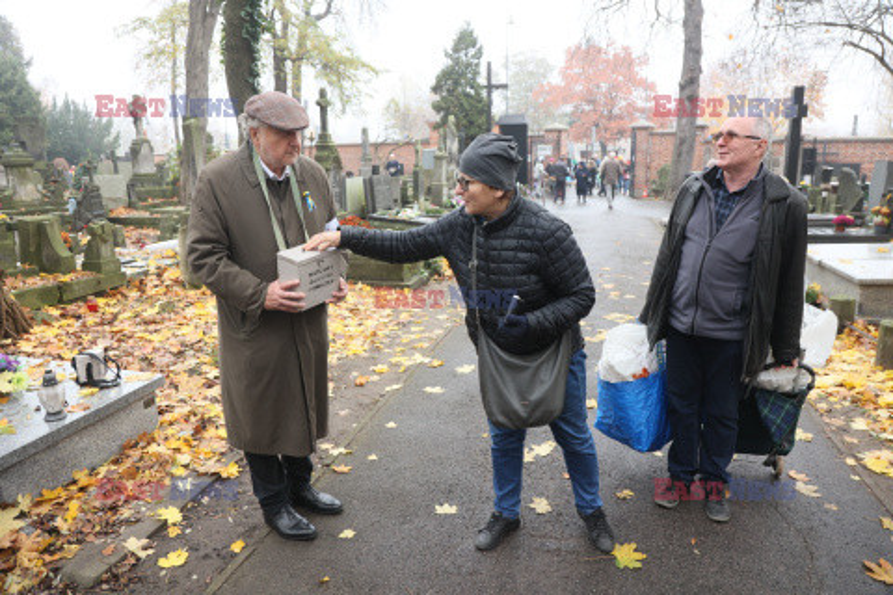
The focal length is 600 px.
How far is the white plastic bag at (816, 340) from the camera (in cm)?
321.3
